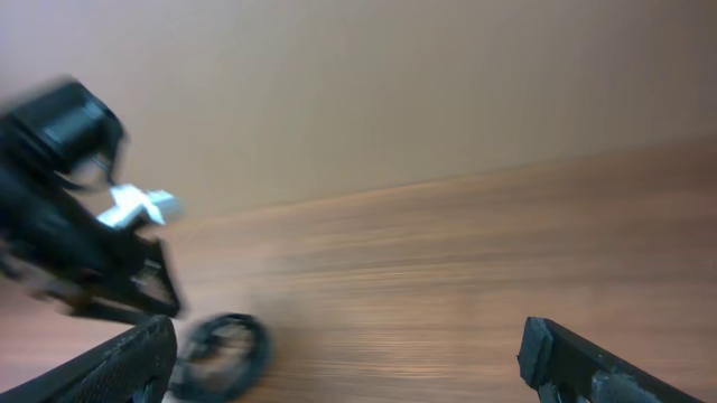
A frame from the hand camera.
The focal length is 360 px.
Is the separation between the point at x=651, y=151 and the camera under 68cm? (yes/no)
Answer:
Yes.
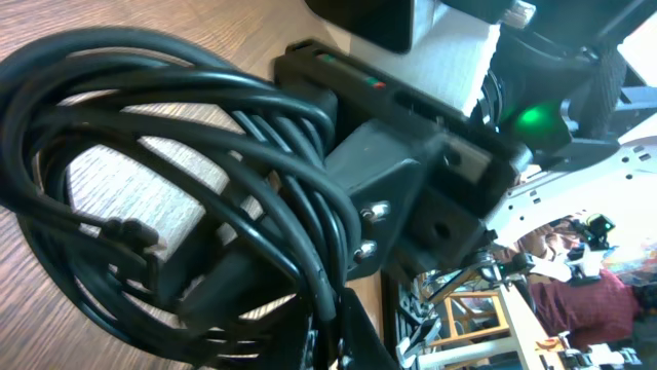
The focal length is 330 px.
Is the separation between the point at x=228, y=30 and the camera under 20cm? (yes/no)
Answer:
No.
